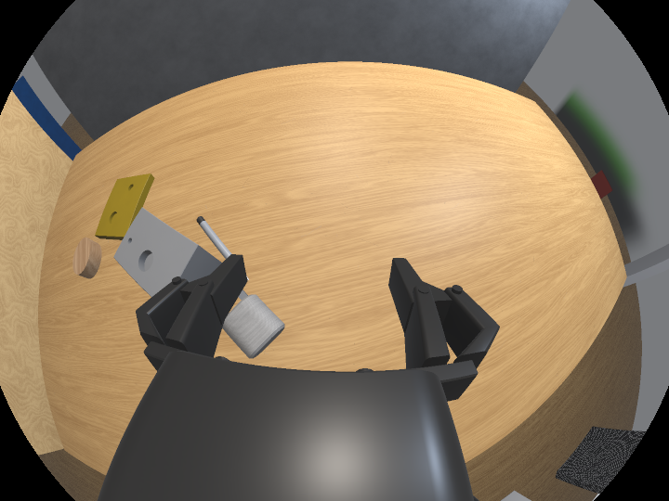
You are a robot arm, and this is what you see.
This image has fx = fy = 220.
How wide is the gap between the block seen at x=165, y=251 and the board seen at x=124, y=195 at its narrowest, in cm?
4.5 centimeters

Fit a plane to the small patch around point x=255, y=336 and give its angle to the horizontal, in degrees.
0 degrees

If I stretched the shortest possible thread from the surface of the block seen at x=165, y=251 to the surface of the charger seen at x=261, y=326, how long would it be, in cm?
2.0 centimeters

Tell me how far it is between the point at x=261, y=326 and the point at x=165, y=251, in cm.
9.4 centimeters

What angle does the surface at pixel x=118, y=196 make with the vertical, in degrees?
90 degrees

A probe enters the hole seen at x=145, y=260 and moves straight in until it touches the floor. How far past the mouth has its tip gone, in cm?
0.8 centimeters

